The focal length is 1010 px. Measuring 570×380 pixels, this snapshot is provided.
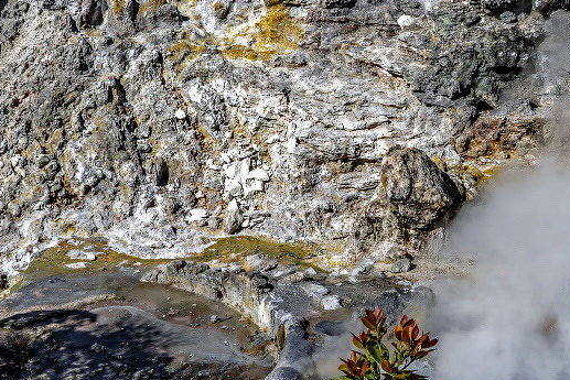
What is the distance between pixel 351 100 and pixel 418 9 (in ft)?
5.05

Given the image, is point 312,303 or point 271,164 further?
point 271,164

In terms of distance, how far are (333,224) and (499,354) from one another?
299 centimetres

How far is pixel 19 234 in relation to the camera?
11.7 metres

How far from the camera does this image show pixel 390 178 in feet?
34.8

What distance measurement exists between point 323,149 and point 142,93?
8.09 ft

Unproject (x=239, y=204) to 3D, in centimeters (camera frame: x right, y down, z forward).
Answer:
(-50, 15, 1158)

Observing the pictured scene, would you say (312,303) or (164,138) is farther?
(164,138)

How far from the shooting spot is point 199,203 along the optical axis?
11752 millimetres

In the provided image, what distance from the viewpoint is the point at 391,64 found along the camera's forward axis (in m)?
11.9

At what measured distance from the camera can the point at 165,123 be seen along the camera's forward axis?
12249 millimetres

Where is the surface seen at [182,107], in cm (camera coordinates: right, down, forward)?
(-121, -100, 1229)

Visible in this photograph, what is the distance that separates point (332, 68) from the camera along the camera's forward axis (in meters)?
12.0

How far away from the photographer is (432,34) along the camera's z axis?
39.3ft

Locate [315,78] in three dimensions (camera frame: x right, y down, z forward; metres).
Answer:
(0.37, -1.32, 11.99)

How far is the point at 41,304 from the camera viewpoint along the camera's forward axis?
10.6m

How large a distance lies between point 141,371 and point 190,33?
4958 millimetres

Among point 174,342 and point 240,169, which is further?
point 240,169

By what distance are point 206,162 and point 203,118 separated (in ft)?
1.90

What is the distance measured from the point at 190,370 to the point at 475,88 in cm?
472

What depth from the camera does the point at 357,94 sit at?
1181 cm
